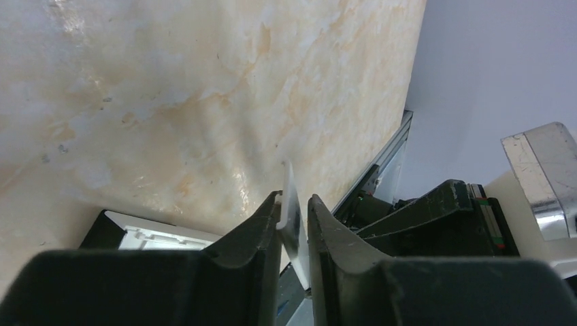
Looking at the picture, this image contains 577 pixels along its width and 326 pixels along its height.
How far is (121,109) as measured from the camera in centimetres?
14.1

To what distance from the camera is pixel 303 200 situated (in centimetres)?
35.2

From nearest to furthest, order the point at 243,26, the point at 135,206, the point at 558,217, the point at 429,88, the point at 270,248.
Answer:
the point at 270,248 → the point at 558,217 → the point at 135,206 → the point at 243,26 → the point at 429,88

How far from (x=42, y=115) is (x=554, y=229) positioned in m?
0.211

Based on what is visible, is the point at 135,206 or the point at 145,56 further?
the point at 135,206

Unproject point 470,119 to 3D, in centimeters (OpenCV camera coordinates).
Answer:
(37.8, -9.2, 62.2)

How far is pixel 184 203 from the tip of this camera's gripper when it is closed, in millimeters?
86

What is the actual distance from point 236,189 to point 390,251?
0.126 m

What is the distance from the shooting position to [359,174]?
0.509 meters

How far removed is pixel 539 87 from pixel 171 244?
2.127 feet

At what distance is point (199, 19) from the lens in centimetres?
15.8

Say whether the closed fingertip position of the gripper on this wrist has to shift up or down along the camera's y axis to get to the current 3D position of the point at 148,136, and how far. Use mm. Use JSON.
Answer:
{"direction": "up", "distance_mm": 33}

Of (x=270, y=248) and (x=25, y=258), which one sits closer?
(x=270, y=248)

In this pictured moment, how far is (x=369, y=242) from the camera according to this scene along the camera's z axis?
211 millimetres

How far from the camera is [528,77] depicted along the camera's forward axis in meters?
0.524

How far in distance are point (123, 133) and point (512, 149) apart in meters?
0.182

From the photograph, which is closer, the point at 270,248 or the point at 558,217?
the point at 270,248

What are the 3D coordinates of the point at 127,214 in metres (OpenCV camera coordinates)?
(-0.092, 0.029, 0.163)

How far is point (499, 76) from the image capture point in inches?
21.56

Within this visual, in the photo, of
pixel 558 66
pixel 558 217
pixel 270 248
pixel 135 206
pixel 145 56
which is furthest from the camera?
pixel 558 66

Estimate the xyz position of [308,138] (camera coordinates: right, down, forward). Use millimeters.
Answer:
(16, -26, 311)

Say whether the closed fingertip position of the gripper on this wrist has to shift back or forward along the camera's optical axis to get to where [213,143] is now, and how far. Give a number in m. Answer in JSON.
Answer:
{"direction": "forward", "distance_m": 0.050}

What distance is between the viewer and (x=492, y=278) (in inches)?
1.23

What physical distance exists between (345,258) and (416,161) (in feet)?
2.458

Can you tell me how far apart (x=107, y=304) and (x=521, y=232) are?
190mm

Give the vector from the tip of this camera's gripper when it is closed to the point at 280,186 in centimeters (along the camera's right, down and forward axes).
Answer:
(-1.3, 0.4, 14.6)

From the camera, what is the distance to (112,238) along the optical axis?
0.456ft
